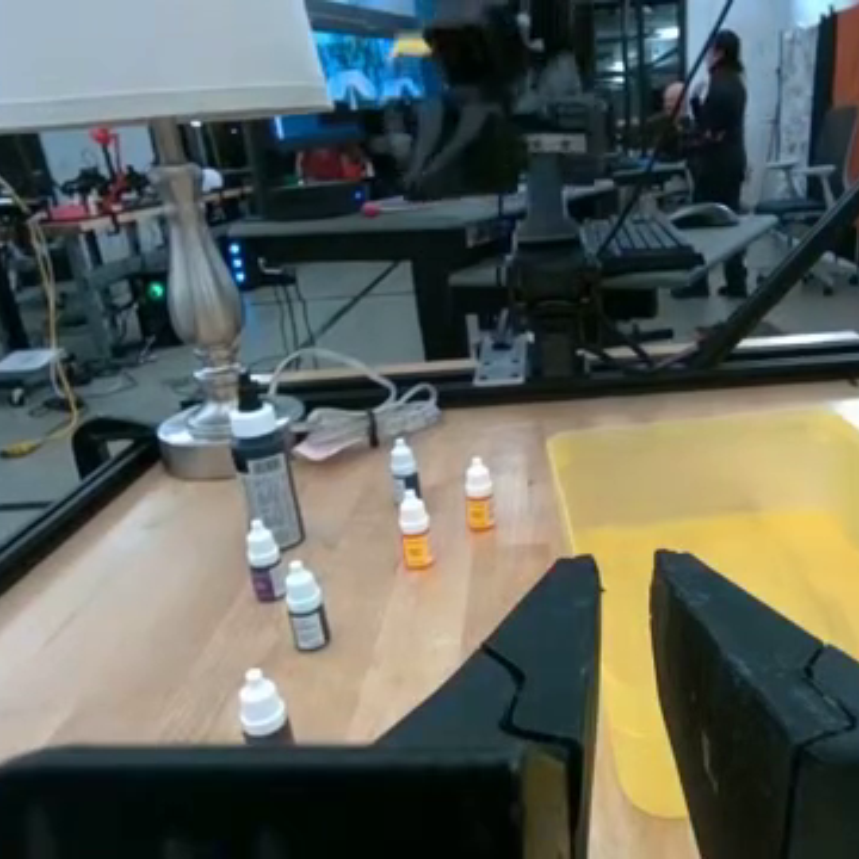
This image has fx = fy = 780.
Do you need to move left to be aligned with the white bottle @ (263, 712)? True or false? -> true
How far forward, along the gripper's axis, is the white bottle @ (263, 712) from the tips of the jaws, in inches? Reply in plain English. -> In the pointing direction, the distance still to close between the jaws and the white bottle @ (263, 712) is 6.6 inches.
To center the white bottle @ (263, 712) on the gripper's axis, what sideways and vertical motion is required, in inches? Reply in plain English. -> To center the white bottle @ (263, 712) on the tool axis, the gripper moves 5.1 inches to the left and 6.5 inches down.
